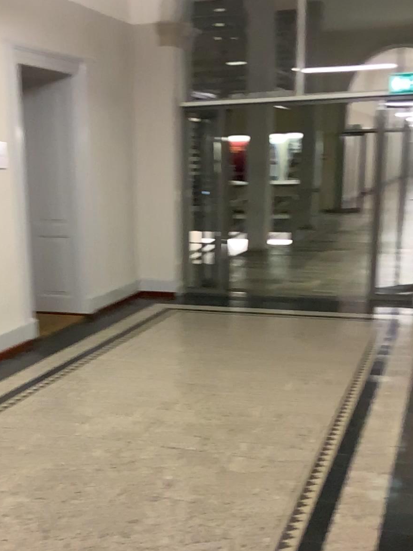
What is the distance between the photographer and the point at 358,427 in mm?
4409

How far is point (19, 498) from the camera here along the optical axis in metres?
3.45

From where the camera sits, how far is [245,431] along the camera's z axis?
14.3 ft

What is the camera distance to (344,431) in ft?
14.3
